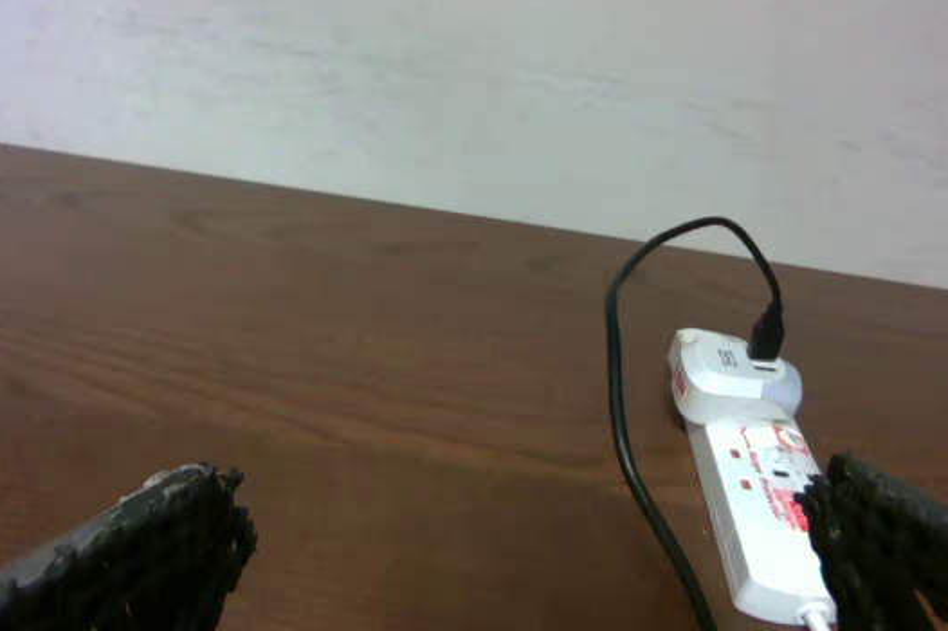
Question: Give the lateral move that would center the gripper on the narrow white power strip @ <738, 395>.
Answer: 13cm to the right

Question: Going 10cm along the direction the fingers point: short of the narrow white power strip @ <738, 395> still? True or false?
Answer: true

